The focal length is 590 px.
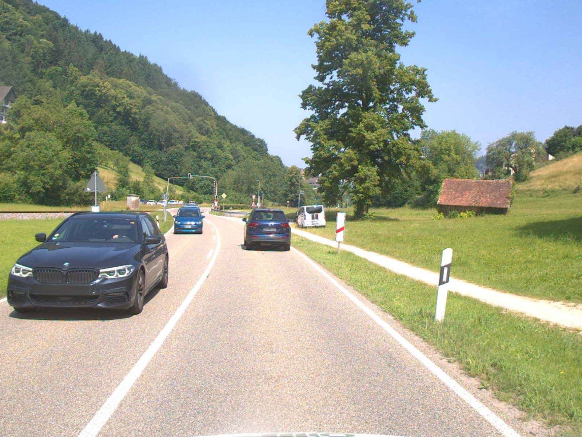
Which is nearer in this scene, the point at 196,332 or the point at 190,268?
the point at 196,332

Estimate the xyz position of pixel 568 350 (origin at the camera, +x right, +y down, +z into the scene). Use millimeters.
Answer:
(3037, 1375, 6514)

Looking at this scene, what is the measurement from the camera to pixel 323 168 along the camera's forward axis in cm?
6293

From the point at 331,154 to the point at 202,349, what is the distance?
5541 centimetres

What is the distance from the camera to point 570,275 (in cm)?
1519

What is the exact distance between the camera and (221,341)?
283 inches

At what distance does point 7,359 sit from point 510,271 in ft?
48.4

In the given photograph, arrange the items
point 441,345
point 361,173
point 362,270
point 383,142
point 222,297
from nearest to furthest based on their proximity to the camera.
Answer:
point 441,345, point 222,297, point 362,270, point 361,173, point 383,142

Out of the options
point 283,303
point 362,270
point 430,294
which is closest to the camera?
point 283,303

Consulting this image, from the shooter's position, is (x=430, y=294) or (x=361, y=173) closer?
(x=430, y=294)

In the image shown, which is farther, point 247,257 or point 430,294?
point 247,257

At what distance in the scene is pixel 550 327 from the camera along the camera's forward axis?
7850 mm

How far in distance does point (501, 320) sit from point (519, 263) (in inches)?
465

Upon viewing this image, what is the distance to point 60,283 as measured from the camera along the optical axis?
8740 millimetres

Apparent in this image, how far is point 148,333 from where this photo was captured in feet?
24.6

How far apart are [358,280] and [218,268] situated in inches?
173

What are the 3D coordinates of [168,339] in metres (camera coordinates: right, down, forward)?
(-1.49, 1.41, 7.13)

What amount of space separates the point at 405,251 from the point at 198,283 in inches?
515

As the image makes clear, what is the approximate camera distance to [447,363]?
20.7 feet

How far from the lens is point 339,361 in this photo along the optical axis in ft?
20.4

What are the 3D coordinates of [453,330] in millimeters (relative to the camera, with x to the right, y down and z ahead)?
(1999, 1317, 7302)

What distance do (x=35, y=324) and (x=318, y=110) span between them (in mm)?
60729

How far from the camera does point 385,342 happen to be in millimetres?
7158
